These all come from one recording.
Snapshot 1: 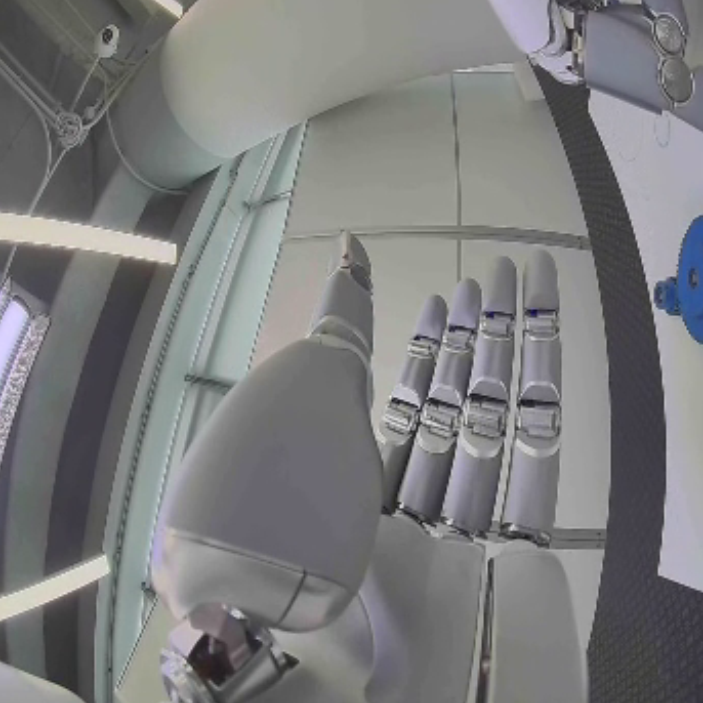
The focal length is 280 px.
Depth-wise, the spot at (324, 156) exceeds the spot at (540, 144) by 362 millimetres.
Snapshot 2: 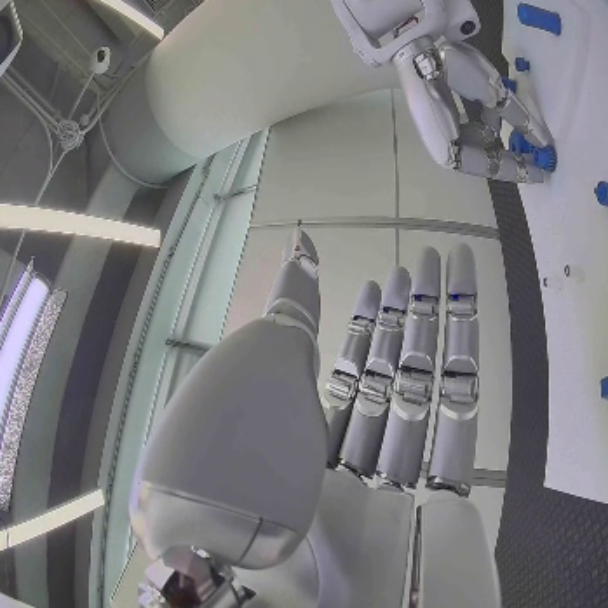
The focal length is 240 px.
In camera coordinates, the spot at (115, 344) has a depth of 1328 millimetres.
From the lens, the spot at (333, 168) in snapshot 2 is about 1333 millimetres away.
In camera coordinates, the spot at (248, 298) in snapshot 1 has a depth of 1757 millimetres.
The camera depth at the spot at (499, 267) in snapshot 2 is 917 millimetres.
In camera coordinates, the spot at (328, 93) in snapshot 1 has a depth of 1157 millimetres.
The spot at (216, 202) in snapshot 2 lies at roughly 2065 millimetres from the camera.
